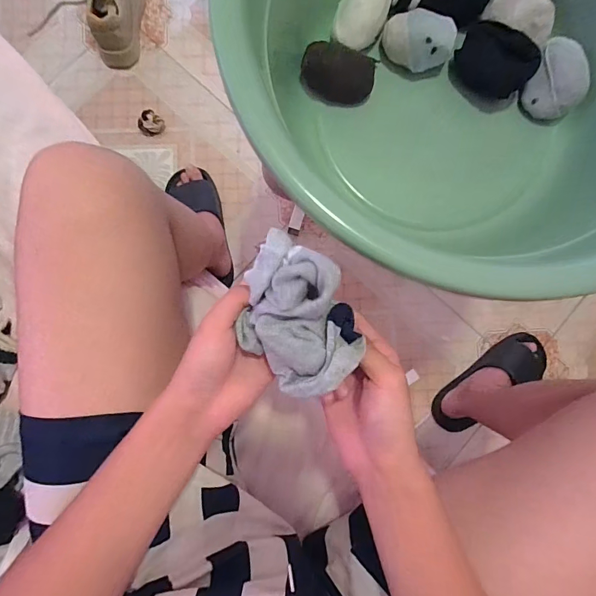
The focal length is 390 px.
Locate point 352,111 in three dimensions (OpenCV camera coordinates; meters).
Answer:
(0.066, -0.227, 0.478)

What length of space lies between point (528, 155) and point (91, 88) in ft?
2.870

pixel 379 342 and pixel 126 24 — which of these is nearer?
pixel 379 342

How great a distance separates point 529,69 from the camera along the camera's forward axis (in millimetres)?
438

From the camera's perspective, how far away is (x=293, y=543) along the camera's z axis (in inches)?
15.56

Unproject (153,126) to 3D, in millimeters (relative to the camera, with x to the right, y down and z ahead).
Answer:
(-320, -379, 866)

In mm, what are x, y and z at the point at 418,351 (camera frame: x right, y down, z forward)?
(271, 120, 883)

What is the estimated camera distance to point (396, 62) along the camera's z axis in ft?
1.545

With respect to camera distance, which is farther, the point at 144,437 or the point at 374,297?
the point at 374,297

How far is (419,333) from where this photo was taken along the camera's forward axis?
2.916 ft

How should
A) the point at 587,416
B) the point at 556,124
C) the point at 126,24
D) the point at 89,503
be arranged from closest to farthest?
the point at 89,503 → the point at 587,416 → the point at 556,124 → the point at 126,24

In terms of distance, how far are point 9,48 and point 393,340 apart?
0.831 meters

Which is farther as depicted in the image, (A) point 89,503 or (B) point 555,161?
(B) point 555,161

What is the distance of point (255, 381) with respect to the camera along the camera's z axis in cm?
32.9

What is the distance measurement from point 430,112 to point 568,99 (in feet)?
0.490

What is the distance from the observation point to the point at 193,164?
0.886 m

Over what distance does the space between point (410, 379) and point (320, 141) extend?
582mm

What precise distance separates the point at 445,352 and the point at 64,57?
41.93 inches

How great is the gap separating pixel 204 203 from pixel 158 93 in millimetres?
286

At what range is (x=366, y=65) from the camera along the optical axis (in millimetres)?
439

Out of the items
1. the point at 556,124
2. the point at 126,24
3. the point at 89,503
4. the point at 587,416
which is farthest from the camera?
the point at 126,24

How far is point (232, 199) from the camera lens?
0.888 meters

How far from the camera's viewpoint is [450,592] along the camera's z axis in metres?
0.295
